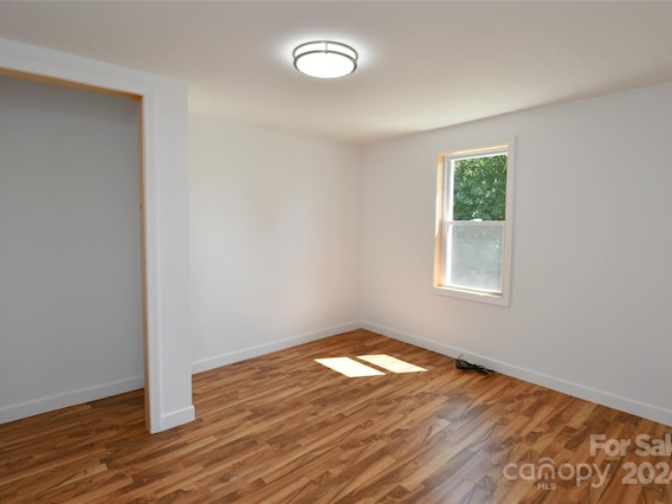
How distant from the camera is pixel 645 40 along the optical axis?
2.11 metres

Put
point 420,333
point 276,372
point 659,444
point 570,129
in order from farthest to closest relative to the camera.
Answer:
point 420,333 > point 276,372 > point 570,129 > point 659,444

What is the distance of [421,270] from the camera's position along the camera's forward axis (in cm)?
448

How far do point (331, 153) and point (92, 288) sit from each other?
9.75 feet

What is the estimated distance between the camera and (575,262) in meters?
3.25

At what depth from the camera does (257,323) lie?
14.0 ft

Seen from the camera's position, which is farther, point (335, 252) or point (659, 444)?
point (335, 252)

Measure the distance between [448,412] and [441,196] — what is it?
2.28 m

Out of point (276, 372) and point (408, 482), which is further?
point (276, 372)

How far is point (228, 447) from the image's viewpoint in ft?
8.42

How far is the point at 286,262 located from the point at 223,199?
105cm

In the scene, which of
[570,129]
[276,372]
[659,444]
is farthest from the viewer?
[276,372]

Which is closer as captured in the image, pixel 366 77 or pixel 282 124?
pixel 366 77

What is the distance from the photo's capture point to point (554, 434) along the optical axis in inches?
107

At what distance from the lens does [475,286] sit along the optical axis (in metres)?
4.11

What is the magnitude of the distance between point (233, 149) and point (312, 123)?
85 cm

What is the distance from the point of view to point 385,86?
284cm

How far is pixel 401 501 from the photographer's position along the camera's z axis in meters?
2.08

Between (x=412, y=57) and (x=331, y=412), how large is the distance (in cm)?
257

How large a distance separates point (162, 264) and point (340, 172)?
2786 mm

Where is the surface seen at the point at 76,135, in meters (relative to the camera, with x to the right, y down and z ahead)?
(-2.05, -0.92, 3.05)

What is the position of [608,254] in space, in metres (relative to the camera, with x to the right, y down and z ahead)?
(2.14, 0.02, 3.07)

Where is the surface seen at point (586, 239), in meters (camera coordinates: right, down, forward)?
(2.04, -0.10, 3.18)
